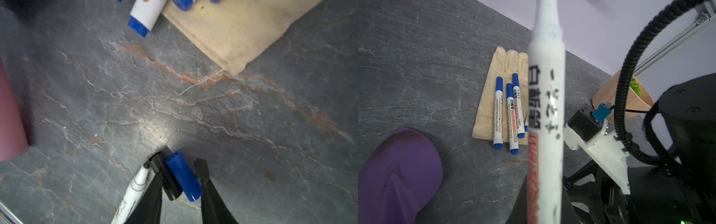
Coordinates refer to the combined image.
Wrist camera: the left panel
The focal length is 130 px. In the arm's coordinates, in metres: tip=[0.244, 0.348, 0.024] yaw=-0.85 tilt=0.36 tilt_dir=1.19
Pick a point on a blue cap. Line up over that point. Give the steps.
Blue cap: at (183, 176)
Going straight down, the gripper lands at: (179, 179)
Offset right in the picture ≈ 0.002 m
Offset up in the picture ≈ 0.002 m
Picture right, in the arm's axes = (cos(yaw), sin(yaw)) = (cos(-0.85), sin(-0.85)) = (0.660, -0.751)
Picture up, in the arm's axes = (-sin(yaw), cos(yaw)) = (0.751, 0.660)
Move = offset right * picture right + offset up * picture up = 0.002 * (0.660, -0.751) + 0.002 * (0.751, 0.660) = (0.003, 0.000) m
Target = tip + move = (0.244, 0.348) + (0.003, 0.000) = (0.247, 0.348) m
Distance to move = sqrt(0.003^2 + 0.000^2) = 0.003 m
Lined up before moving (within 0.02 m)? 0.003 < 0.02, so yes
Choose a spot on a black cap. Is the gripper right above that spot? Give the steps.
Black cap: at (167, 178)
Going straight down, the gripper lands at: (179, 179)
Offset right in the picture ≈ -0.010 m
Offset up in the picture ≈ -0.001 m
Picture right, in the arm's axes = (cos(yaw), sin(yaw)) = (cos(-0.85), sin(-0.85)) = (0.660, -0.751)
Picture up, in the arm's axes = (-sin(yaw), cos(yaw)) = (0.751, 0.660)
Move = offset right * picture right + offset up * picture up = -0.010 * (0.660, -0.751) + (-0.001) * (0.751, 0.660) = (-0.007, 0.007) m
Target = tip + move = (0.244, 0.348) + (-0.007, 0.007) = (0.237, 0.355) m
Distance to move = sqrt((-0.007)^2 + 0.007^2) = 0.010 m
Lined up (within 0.02 m)? 0.010 < 0.02, so yes
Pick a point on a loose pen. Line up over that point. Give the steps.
Loose pen: at (135, 186)
Going straight down, the gripper lands at: (179, 179)
Offset right in the picture ≈ -0.036 m
Offset up in the picture ≈ -0.011 m
Picture right, in the arm's axes = (cos(yaw), sin(yaw)) = (cos(-0.85), sin(-0.85)) = (0.660, -0.751)
Picture up, in the arm's axes = (-sin(yaw), cos(yaw)) = (0.751, 0.660)
Move = offset right * picture right + offset up * picture up = -0.036 * (0.660, -0.751) + (-0.011) * (0.751, 0.660) = (-0.032, 0.020) m
Target = tip + move = (0.244, 0.348) + (-0.032, 0.020) = (0.212, 0.368) m
Distance to move = sqrt((-0.032)^2 + 0.020^2) = 0.038 m
Lined up before moving (within 0.02 m)? 0.038 >= 0.02, so no
